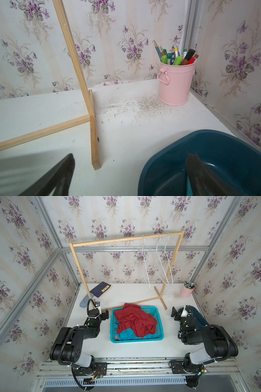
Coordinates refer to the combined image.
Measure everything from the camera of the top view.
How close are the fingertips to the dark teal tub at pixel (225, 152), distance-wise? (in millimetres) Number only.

172

